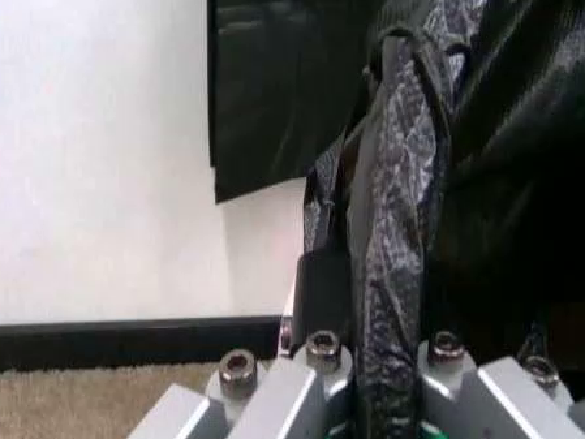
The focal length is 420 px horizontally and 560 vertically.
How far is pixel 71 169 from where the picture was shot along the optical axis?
433 millimetres

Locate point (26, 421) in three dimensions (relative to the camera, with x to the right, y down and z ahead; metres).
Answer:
(-0.293, 0.168, 0.476)

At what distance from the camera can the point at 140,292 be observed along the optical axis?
1.652ft

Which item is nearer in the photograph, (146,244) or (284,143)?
(284,143)

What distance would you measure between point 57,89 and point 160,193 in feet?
0.381

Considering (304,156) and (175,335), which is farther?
(175,335)

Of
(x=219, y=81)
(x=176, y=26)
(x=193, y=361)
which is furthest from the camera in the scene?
(x=193, y=361)

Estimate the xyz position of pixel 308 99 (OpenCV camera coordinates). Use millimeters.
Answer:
(15, -83, 393)

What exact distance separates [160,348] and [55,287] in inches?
5.07

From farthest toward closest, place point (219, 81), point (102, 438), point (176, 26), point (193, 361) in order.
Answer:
point (193, 361)
point (102, 438)
point (176, 26)
point (219, 81)

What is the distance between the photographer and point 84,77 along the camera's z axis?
0.402 metres

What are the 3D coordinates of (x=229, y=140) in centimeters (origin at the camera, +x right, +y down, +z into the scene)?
(-5.3, -5.0, 36.6)

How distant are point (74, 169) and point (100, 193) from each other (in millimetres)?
29

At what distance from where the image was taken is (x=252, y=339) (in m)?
0.550

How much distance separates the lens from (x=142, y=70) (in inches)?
16.07

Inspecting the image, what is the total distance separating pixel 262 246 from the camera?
1.652 feet

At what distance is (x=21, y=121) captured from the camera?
0.408m

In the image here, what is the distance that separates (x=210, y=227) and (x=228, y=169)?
0.120 m

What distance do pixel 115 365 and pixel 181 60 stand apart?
0.301m

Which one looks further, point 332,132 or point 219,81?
point 332,132

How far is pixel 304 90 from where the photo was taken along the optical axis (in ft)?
1.271

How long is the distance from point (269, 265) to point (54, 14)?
11.12 inches

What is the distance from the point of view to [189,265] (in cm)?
49.9
